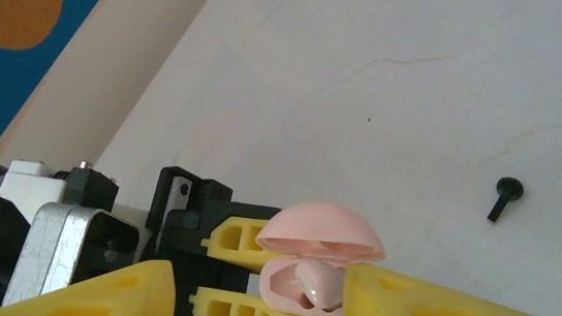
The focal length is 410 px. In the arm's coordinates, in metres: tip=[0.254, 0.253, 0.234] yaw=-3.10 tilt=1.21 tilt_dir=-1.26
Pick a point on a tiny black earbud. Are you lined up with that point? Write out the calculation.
Tiny black earbud: pixel (505, 196)
Where the gripper would land, going straight down: below the picture
Offset right in the picture ≈ 0.051 m
Offset up in the picture ≈ 0.102 m
Picture right, in the arm's axes = (cos(yaw), sin(yaw)) = (cos(-3.10), sin(-3.10)) = (-0.999, -0.042)
Picture up, in the arm's axes = (-sin(yaw), cos(yaw)) = (0.042, -0.999)
Move = offset right * picture right + offset up * picture up = 0.051 * (-0.999, -0.042) + 0.102 * (0.042, -0.999) = (-0.047, -0.104) m
Target = tip + move = (0.254, 0.253) + (-0.047, -0.104) = (0.207, 0.149) m
Length of the move = sqrt((-0.047)^2 + (-0.104)^2) = 0.114 m
Lined up (within 0.02 m)? 0.114 >= 0.02, so no
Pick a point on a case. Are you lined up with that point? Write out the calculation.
Case: pixel (322, 249)
Where the gripper would land, going straight down: below the picture
Offset right in the picture ≈ -0.010 m
Offset up in the picture ≈ 0.028 m
Picture right, in the arm's axes = (cos(yaw), sin(yaw)) = (cos(-3.10), sin(-3.10)) = (-0.999, -0.042)
Picture up, in the arm's axes = (-sin(yaw), cos(yaw)) = (0.042, -0.999)
Move = offset right * picture right + offset up * picture up = -0.010 * (-0.999, -0.042) + 0.028 * (0.042, -0.999) = (0.011, -0.028) m
Target = tip + move = (0.254, 0.253) + (0.011, -0.028) = (0.265, 0.225) m
Length of the move = sqrt(0.011^2 + (-0.028)^2) = 0.030 m
Lined up (within 0.02 m)? 0.030 >= 0.02, so no
